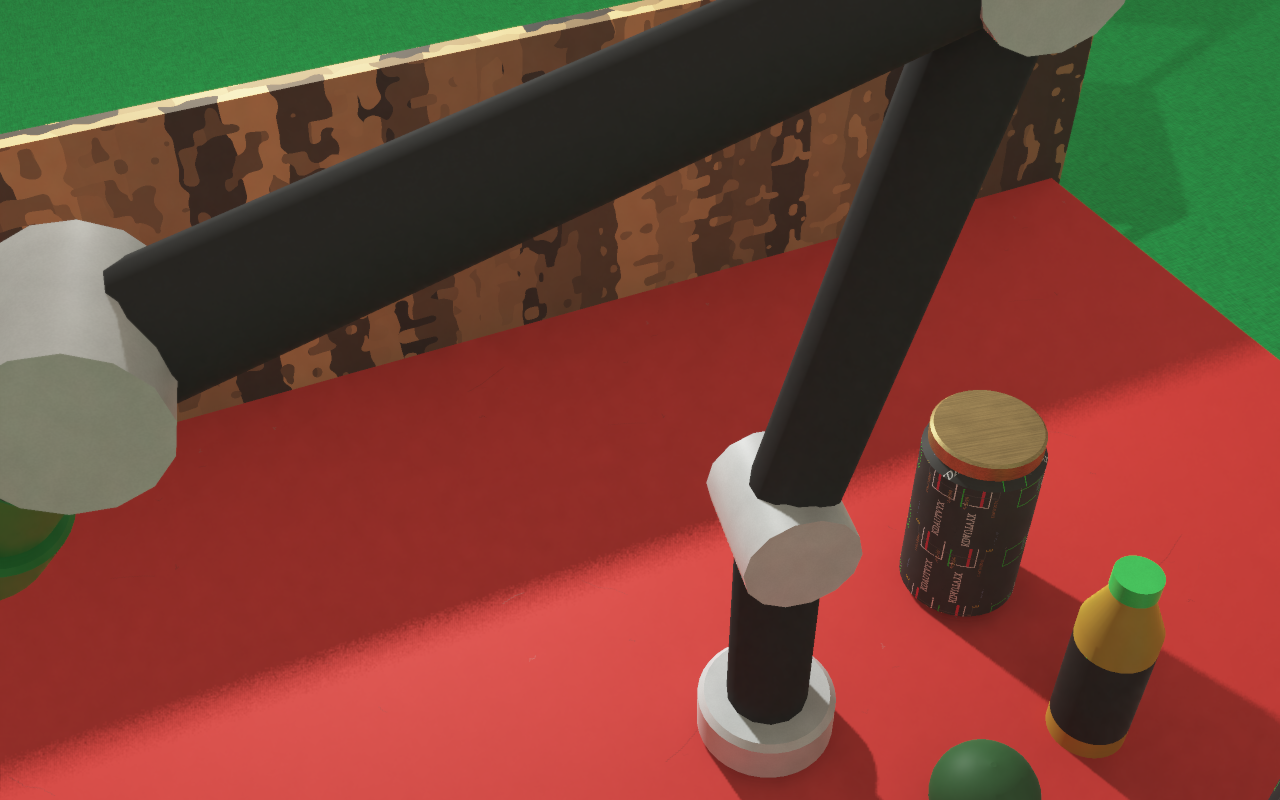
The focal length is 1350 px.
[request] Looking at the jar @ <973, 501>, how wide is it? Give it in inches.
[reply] 3.1 inches
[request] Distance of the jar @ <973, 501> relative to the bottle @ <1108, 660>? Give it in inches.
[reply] 5.1 inches
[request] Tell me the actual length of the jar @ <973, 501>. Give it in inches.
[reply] 6.4 inches
